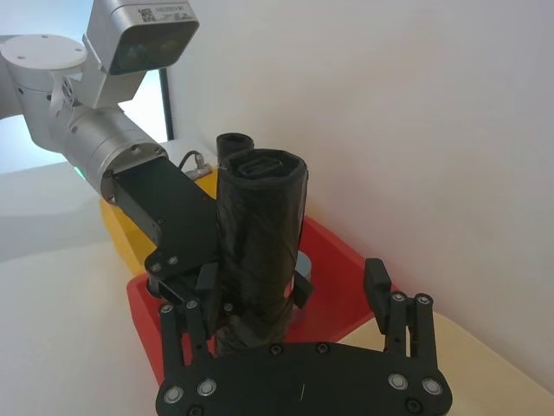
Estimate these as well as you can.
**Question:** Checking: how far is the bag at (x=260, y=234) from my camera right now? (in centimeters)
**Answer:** About 15.3 cm.

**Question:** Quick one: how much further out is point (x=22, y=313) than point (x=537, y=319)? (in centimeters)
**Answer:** About 11.8 cm.

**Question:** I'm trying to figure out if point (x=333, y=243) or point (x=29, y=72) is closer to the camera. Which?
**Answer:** Point (x=29, y=72).

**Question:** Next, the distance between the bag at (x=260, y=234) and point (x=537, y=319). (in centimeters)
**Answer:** About 27.3 cm.

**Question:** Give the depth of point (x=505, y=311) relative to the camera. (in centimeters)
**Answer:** About 30.4 cm.

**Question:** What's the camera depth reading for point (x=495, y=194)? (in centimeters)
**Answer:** About 28.3 cm.

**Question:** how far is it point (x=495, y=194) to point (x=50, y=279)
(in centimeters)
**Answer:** About 51.9 cm.

